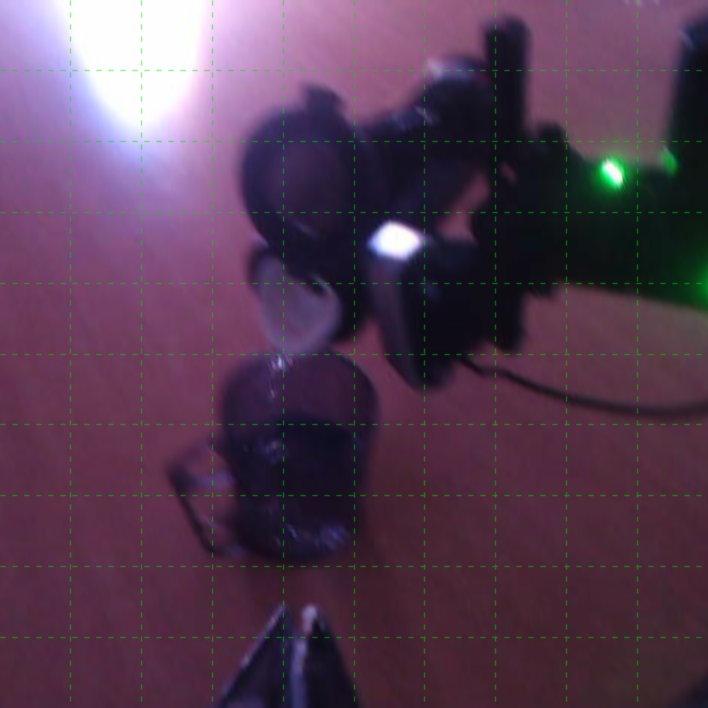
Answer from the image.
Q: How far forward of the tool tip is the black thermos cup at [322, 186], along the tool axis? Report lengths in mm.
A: 109 millimeters
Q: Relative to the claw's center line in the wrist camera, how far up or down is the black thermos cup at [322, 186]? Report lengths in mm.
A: Up: 116 millimeters
